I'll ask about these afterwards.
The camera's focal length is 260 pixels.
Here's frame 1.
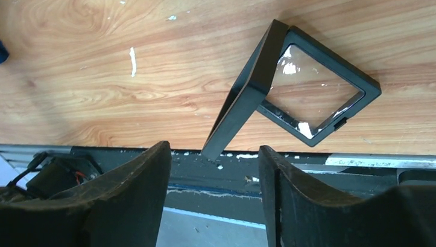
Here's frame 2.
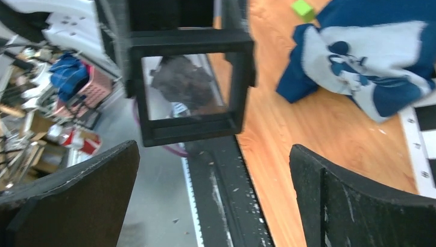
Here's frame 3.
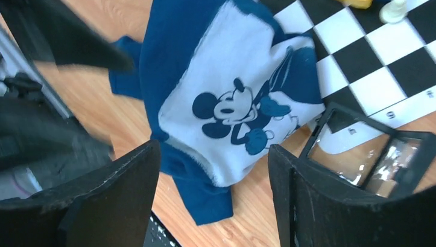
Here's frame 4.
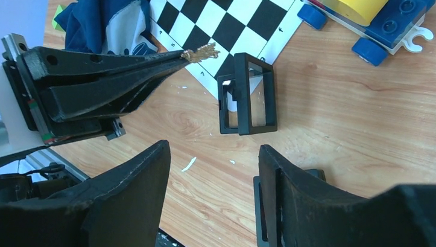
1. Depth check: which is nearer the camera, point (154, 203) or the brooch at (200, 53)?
point (154, 203)
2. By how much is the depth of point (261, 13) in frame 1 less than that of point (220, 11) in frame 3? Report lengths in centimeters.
9
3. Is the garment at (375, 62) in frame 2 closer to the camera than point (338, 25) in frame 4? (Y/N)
N
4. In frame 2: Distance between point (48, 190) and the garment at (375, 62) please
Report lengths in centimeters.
39
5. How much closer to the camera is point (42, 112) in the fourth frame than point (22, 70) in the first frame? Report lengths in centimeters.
17
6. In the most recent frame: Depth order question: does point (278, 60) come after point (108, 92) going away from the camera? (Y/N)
Y
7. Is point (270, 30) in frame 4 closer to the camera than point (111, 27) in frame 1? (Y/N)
N
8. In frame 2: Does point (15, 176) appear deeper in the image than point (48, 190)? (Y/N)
Y
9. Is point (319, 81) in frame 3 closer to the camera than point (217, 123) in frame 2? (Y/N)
N
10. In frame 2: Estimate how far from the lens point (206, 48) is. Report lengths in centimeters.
13
